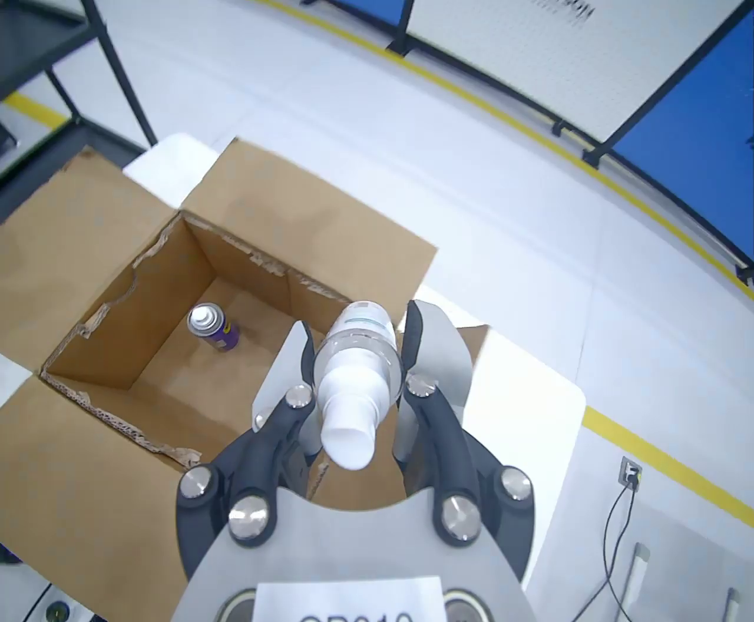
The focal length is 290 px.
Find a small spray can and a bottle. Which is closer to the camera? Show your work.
Small spray can: at (208, 323), depth ~ 35.4 cm
Bottle: at (357, 361), depth ~ 10.2 cm
Comparison: 10.2 < 35.4
Answer: bottle
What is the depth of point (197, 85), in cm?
139.8
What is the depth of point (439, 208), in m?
1.399
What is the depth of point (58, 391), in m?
0.257
